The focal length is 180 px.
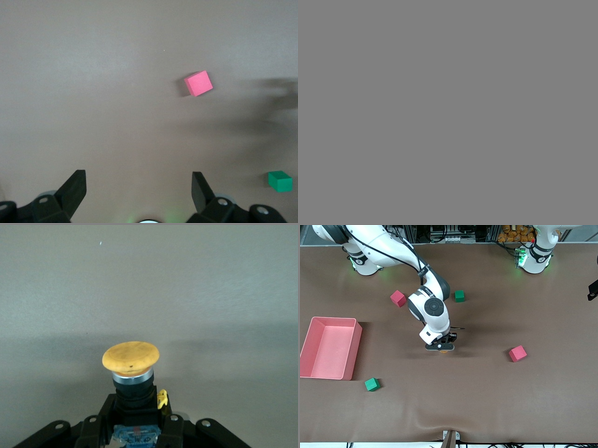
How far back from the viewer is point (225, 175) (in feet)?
2.166

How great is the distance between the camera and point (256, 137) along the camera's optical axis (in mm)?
631

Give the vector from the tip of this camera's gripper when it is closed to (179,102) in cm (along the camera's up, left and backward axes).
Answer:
(10.1, -11.0, -44.7)

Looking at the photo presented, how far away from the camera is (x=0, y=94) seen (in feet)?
2.021

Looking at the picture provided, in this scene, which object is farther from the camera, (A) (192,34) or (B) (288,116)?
(B) (288,116)

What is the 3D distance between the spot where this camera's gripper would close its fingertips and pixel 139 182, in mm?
544

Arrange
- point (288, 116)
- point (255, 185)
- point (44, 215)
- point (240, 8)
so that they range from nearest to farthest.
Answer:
point (44, 215), point (240, 8), point (288, 116), point (255, 185)

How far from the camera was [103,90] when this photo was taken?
1.996ft

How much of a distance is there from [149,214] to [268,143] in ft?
1.672

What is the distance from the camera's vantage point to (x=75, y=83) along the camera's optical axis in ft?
1.986

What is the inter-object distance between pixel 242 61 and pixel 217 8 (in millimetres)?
183

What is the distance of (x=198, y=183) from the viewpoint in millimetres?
129

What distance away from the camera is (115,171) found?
0.664 meters

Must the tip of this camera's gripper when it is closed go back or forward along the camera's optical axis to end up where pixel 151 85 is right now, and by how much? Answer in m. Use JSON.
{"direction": "forward", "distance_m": 0.439}

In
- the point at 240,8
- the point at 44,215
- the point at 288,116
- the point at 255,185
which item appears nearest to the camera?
the point at 44,215

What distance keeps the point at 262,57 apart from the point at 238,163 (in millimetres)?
375

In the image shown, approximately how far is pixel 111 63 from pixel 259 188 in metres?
0.698

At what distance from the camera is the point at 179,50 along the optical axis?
58.0 centimetres

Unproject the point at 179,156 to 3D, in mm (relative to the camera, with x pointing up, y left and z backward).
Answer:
(-156, -106, -649)

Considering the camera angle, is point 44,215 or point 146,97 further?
point 146,97

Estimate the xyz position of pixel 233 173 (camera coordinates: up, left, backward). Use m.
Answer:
(-0.223, -0.306, -0.658)

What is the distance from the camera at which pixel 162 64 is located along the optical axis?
0.589m

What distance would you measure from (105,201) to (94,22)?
64.0 cm

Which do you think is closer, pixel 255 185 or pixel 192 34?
pixel 192 34

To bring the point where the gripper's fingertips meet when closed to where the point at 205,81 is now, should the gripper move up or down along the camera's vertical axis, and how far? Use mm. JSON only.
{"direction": "up", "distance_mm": 157}

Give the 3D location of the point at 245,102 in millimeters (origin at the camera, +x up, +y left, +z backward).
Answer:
(39, -322, -608)

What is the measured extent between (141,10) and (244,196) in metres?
0.752
